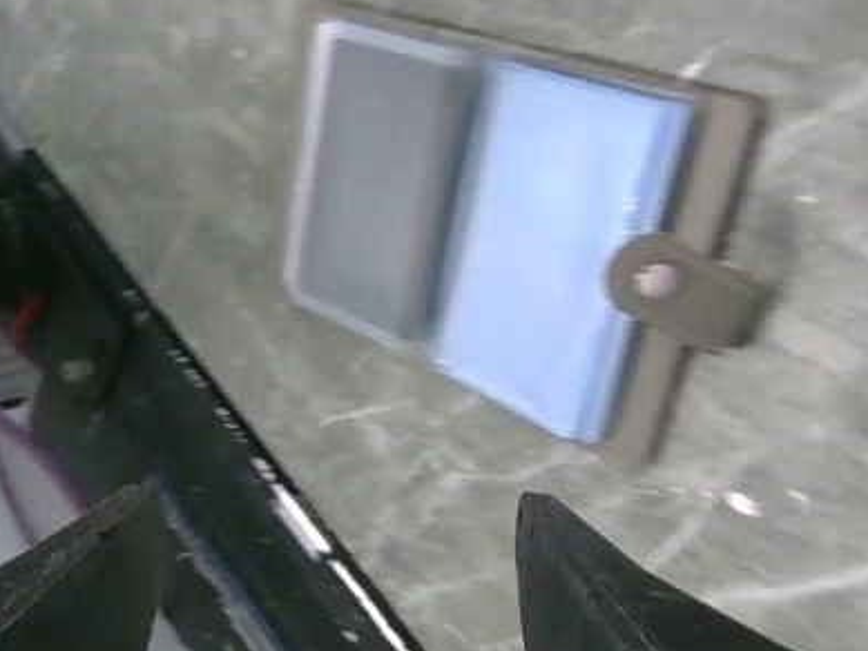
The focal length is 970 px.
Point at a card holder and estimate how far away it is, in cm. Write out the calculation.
Position in the image: (523, 175)
Opposite edges: (485, 394), (562, 57)
Apparent size = sqrt((562 - 485)**2 + (394 - 57)**2) = 346 px
Physical size ~ 9.9 cm
Depth = focal length * physical size / apparent size = 970 * 9.9 / 346 = 27.8 cm
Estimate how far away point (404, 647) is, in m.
0.36
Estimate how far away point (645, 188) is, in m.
0.25
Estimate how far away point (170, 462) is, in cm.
43.5
